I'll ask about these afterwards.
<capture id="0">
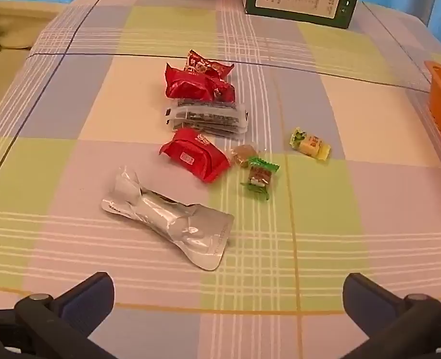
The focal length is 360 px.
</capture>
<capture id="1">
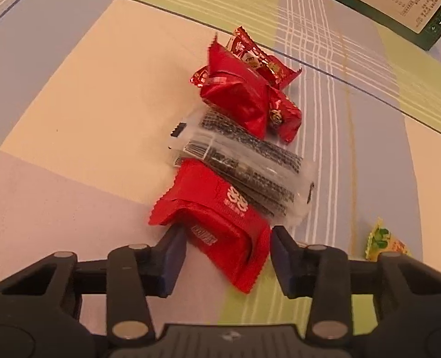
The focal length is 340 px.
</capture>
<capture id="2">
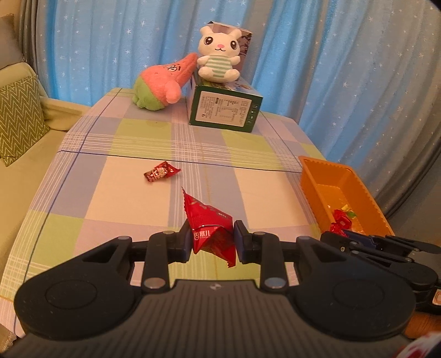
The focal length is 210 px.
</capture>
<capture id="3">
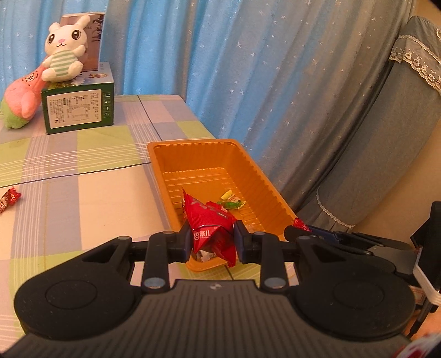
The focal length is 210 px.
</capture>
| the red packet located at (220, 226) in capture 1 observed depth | 15.4 cm. |
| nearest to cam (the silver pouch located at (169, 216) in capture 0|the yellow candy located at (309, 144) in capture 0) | The silver pouch. |
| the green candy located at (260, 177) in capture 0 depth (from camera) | 34.1 cm. |
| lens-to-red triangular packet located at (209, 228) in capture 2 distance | 13.4 cm. |
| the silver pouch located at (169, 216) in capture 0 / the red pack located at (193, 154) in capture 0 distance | 7.7 cm. |
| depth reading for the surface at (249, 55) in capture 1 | 23.1 cm. |
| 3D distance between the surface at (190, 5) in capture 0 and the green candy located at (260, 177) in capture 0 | 43.2 cm. |
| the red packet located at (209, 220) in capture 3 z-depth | 14.1 cm. |
